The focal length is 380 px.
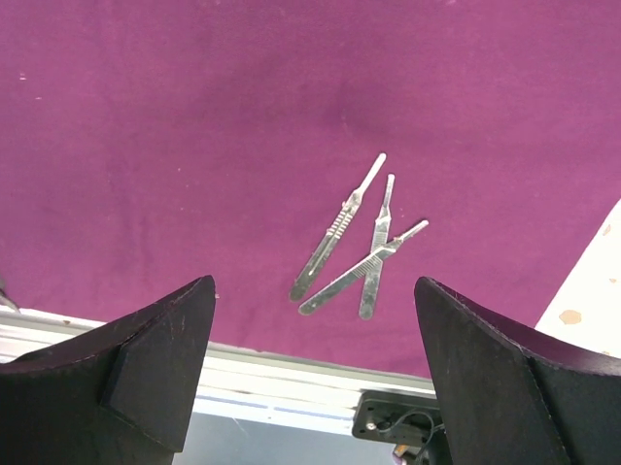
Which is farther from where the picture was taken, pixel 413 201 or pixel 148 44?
pixel 413 201

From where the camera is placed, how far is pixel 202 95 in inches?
8.59

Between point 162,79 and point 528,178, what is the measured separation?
0.22 metres

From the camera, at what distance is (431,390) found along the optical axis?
1.140 ft

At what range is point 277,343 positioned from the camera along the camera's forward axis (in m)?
0.33

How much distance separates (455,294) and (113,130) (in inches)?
8.60

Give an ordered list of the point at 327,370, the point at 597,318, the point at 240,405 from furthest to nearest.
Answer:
the point at 240,405 → the point at 327,370 → the point at 597,318

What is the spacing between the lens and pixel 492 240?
252 millimetres

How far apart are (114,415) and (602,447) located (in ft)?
0.28

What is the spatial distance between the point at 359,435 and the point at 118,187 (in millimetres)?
321

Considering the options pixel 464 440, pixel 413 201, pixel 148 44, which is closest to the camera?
pixel 464 440

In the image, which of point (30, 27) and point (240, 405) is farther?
point (240, 405)

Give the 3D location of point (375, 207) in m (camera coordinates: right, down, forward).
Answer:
(0.042, -0.016, 0.247)

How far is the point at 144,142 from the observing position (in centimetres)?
23.7

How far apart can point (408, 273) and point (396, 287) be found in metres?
0.02

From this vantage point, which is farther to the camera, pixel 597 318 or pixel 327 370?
pixel 327 370

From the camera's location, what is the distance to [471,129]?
0.21 m

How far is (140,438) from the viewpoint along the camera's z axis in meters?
0.09

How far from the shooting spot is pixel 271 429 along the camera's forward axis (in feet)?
1.32

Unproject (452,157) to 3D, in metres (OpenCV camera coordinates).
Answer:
(0.084, -0.044, 0.224)

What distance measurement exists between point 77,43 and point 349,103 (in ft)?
0.50

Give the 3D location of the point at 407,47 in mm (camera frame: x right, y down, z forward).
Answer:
(50, -95, 195)

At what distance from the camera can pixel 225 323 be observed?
1.050 ft
